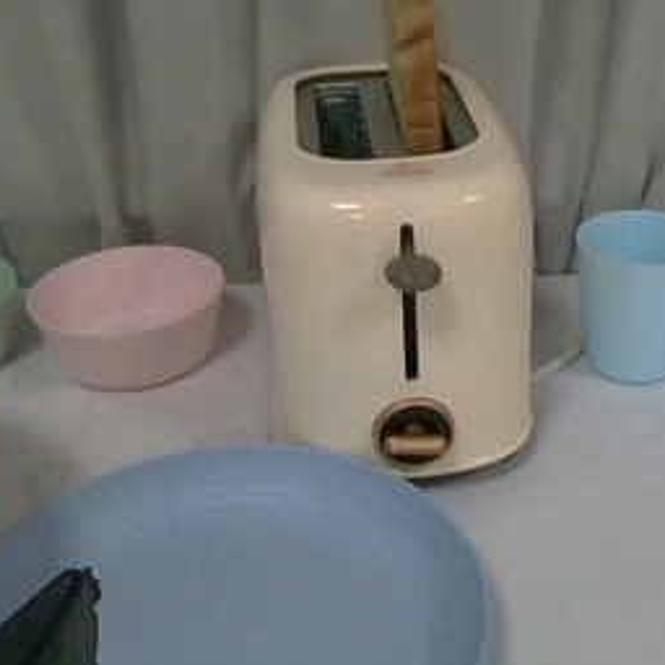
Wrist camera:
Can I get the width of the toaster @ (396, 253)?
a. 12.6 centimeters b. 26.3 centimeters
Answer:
a. 12.6 centimeters
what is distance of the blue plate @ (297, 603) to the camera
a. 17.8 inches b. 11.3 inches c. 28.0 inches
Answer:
a. 17.8 inches
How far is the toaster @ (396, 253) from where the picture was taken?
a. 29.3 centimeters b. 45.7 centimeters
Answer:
b. 45.7 centimeters
